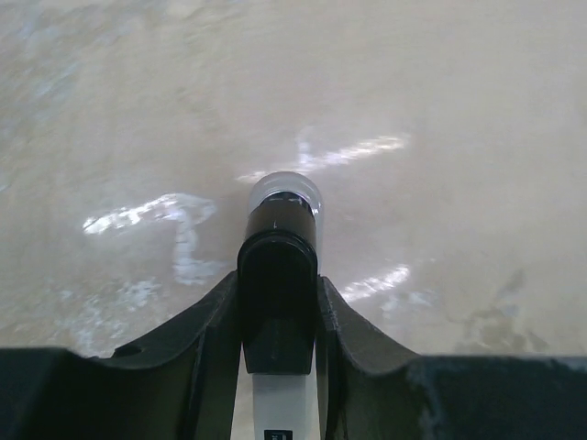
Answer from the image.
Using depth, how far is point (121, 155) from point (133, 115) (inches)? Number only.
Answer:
1.0
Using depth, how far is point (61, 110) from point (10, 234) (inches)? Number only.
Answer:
3.1
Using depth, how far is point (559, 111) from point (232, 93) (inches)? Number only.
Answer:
9.6
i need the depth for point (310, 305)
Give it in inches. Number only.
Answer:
4.9
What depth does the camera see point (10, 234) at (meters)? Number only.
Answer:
0.206
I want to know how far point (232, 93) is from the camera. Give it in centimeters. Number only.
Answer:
22.3
